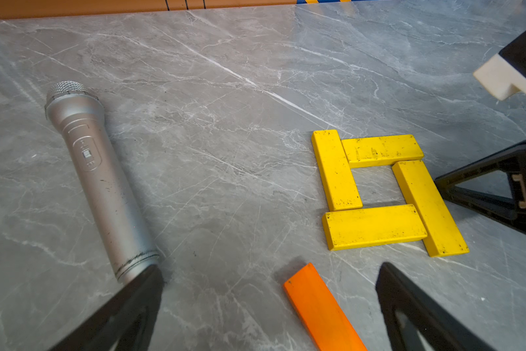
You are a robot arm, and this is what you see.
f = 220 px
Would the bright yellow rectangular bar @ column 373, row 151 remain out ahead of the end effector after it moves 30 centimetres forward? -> no
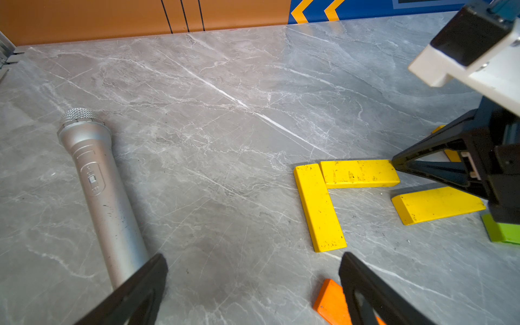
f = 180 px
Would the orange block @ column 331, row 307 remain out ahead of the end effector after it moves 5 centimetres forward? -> no
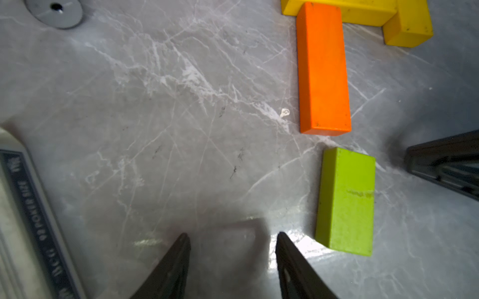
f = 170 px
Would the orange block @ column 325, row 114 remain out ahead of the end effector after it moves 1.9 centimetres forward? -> yes
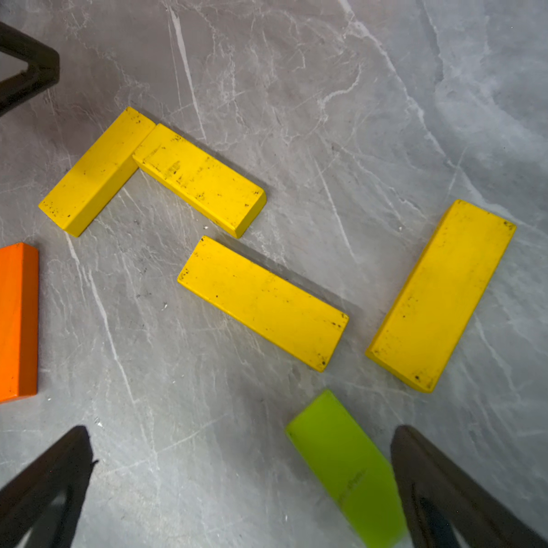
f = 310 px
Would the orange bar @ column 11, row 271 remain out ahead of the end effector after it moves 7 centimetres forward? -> yes
